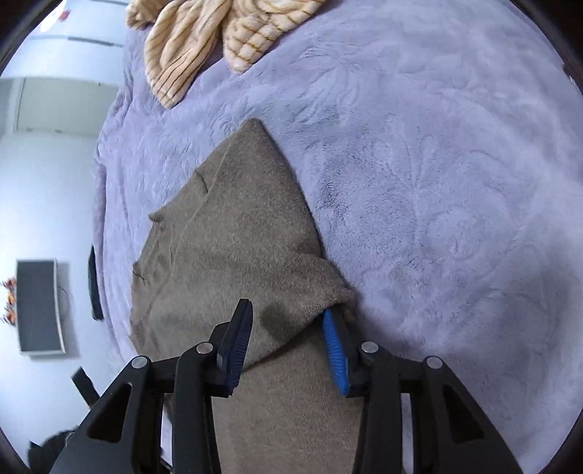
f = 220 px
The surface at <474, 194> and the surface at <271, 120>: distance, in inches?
They're about 5.6 inches apart.
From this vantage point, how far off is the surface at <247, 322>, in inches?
The camera is 4.1 inches from the surface at <247, 322>.
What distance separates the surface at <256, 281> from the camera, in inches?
Close to 5.4 inches.
